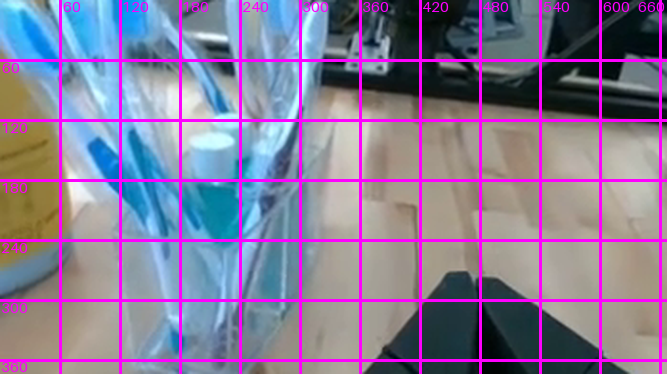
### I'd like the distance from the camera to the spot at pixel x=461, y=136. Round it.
approximately 67 cm

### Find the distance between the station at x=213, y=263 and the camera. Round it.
approximately 30 cm

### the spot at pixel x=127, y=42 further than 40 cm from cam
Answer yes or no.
no

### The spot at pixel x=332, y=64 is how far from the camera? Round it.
approximately 79 cm

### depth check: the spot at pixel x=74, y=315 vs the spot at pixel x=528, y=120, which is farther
the spot at pixel x=528, y=120

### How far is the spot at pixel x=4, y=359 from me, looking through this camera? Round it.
approximately 34 cm

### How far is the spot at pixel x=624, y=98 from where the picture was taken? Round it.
approximately 77 cm

